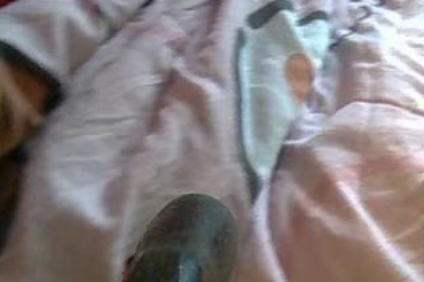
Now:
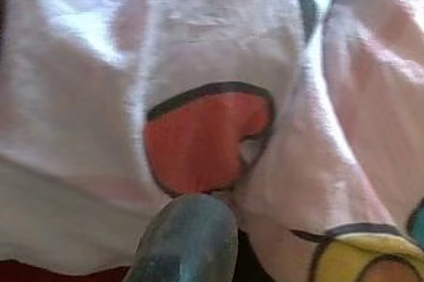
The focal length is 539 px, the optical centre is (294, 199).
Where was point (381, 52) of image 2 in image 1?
[312, 210]
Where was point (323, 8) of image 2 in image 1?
[265, 178]
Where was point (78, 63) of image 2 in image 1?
[74, 226]
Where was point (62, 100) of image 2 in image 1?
[60, 254]
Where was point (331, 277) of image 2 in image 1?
out of view
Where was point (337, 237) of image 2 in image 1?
out of view
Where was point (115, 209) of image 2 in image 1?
out of view
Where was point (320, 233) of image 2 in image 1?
out of view
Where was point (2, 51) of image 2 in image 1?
[17, 218]
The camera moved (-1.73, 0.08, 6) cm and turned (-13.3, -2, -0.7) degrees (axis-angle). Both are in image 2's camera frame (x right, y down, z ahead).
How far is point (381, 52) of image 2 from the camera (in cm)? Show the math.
Match in image 1: (312, 210)
Lens distortion: small
Without the rotation = (312, 210) rotated by (13.3, 2, 0.7) degrees = (332, 83)
Disparity in x = 332 − 381 = -49 px
Pixels from centre = 332 − 294 = 38 px
Depth = (focal length × move right − pixels from centre × move ahead) ÷ disparity = (539 × (-1.73) − 38 × 6) ÷ (-49) = (-932.47 − 228) ÷ (-49) = -1160.47 ÷ (-49) = 23.7 cm
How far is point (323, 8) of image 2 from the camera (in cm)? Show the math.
Match in image 1: (265, 178)
Lens distortion: small
Without the rotation = (265, 178) rotated by (13.3, 2, 0.7) degrees = (284, 49)
Disparity in y = 49 − 8 = 41 px
Pixels from centre = 49 − 199 = -150 px
Depth = (focal length × move down − pixels from centre × move ahead) ÷ disparity = (539 × 0.08 − (-150) × 6) ÷ 41 = (43.12 − (-900)) ÷ 41 = 943.12 ÷ 41 = 23.0 cm
